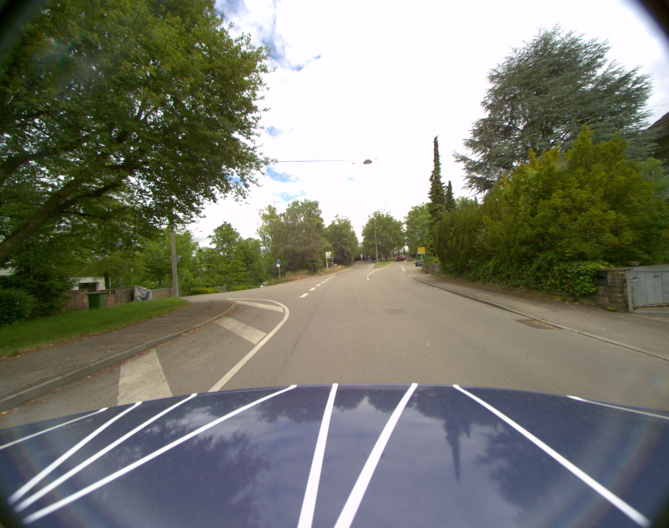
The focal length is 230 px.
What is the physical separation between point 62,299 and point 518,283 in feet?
69.0

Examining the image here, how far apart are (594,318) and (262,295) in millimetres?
14654

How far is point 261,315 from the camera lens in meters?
8.16

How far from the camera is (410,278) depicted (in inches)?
1060

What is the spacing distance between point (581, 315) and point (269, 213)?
3900 centimetres

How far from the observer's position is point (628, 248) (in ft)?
20.0

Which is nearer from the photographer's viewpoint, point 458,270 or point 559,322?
point 559,322

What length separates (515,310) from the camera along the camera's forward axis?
27.0 feet

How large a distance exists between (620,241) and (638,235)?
0.47m

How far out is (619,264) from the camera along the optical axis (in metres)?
6.90

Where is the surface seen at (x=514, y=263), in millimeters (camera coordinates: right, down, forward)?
(6564, -128, 8646)

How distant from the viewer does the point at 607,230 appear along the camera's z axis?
243 inches

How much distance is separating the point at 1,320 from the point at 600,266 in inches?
758

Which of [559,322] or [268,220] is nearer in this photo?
[559,322]

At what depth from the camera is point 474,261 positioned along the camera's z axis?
12.0 meters

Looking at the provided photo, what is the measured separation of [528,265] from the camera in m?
8.14

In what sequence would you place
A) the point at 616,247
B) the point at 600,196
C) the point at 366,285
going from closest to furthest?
the point at 600,196, the point at 616,247, the point at 366,285

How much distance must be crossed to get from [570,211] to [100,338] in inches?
522

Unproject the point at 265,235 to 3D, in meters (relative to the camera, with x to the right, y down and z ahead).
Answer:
(-11.66, -5.16, 39.17)

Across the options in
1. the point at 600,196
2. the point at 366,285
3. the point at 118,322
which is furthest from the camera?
the point at 366,285

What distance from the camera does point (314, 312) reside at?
27.1ft

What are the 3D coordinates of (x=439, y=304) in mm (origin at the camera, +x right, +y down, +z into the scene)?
(4689, 1701, 10646)

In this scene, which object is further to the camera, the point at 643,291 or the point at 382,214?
the point at 382,214
